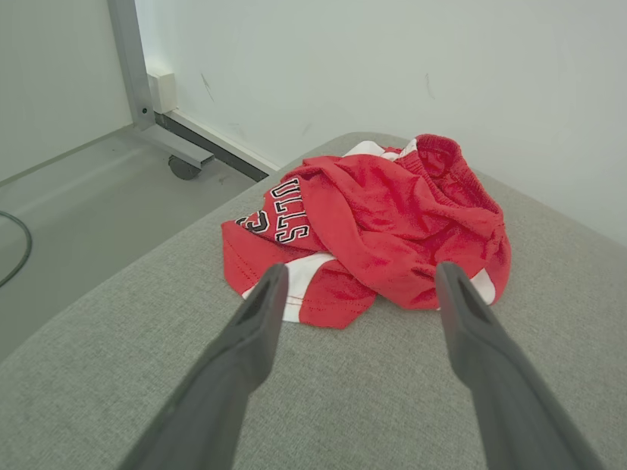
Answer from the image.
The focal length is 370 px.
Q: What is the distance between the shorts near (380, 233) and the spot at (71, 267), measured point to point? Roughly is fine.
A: about 62 centimeters
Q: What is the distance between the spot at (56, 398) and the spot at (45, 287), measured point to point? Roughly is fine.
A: about 52 centimeters
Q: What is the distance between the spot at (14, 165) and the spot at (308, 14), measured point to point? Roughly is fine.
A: about 55 centimeters
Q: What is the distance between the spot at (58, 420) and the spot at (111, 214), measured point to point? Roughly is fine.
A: about 65 centimeters
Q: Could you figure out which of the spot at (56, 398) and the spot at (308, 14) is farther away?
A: the spot at (308, 14)
